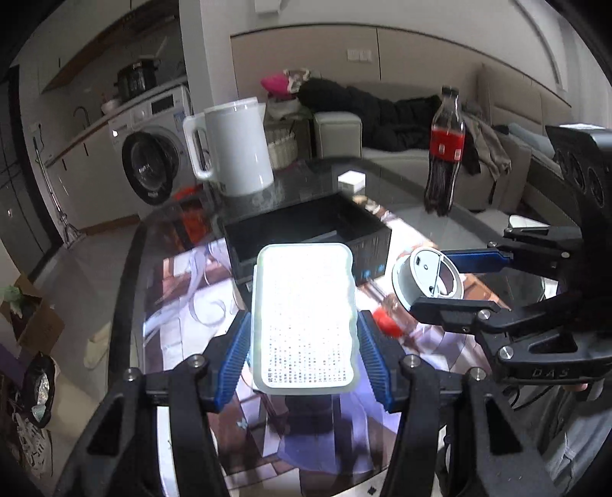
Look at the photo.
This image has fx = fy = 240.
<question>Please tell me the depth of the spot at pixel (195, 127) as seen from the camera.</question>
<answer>about 44.1 centimetres</answer>
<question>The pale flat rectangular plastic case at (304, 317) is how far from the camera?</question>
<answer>about 11.1 centimetres</answer>
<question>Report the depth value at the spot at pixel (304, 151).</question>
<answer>about 130.2 centimetres</answer>
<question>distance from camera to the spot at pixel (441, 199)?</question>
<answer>about 37.3 centimetres</answer>
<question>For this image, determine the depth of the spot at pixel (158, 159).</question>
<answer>about 109.8 centimetres</answer>
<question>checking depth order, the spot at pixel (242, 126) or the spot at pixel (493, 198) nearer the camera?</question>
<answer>the spot at pixel (242, 126)</answer>
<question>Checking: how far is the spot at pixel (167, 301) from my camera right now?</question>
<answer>about 29.2 centimetres</answer>
